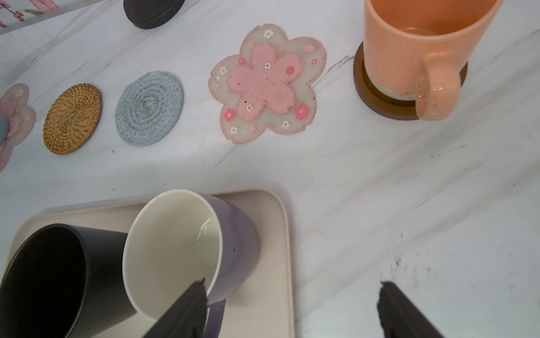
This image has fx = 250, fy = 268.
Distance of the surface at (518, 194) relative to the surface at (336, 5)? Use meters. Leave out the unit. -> 0.269
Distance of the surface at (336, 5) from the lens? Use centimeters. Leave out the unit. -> 29.8
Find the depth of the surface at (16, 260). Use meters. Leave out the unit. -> 0.224
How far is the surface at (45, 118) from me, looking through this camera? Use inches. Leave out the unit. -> 17.0
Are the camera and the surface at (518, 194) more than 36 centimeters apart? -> no
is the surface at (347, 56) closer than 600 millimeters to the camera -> yes
